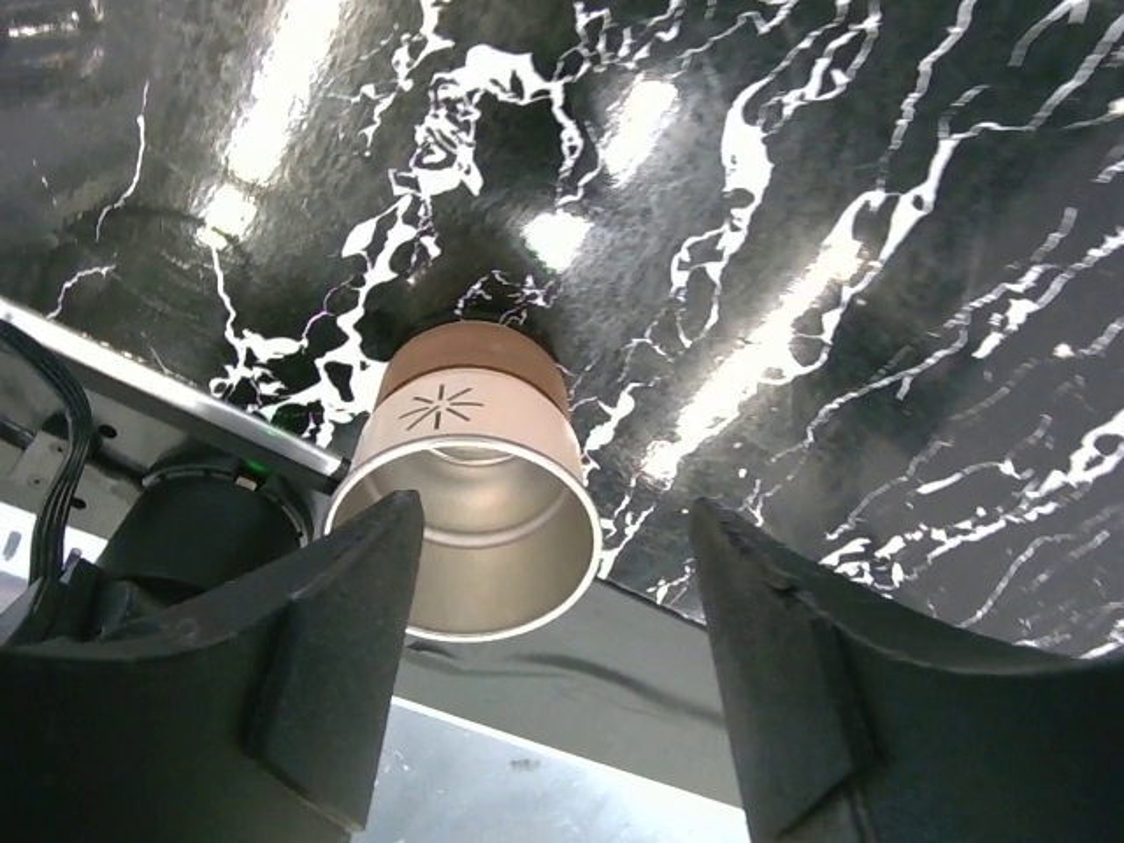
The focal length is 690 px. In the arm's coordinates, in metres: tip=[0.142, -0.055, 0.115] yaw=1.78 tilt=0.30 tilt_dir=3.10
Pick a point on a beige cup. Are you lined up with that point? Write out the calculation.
Beige cup: at (466, 429)
Going straight down, the gripper lands at: (536, 310)
Gap right in the image ≈ -0.021 m
Gap up in the image ≈ 0.000 m
Image right, in the arm's axes = (cos(yaw), sin(yaw)) = (cos(1.78), sin(1.78)) = (-0.208, 0.978)
Image up, in the arm's axes = (-sin(yaw), cos(yaw)) = (-0.978, -0.208)
Move = gap right × image right + gap up × image up = -0.021 × (-0.208, 0.978) + 0.000 × (-0.978, -0.208) = (0.004, -0.021) m
New position = tip + move = (0.142, -0.055) + (0.004, -0.021) = (0.146, -0.076) m
Distance to move = √(0.004² + (-0.021)²) = 0.021 m
Lined up (within 0.02 m)? 0.021 ≥ 0.02, so no
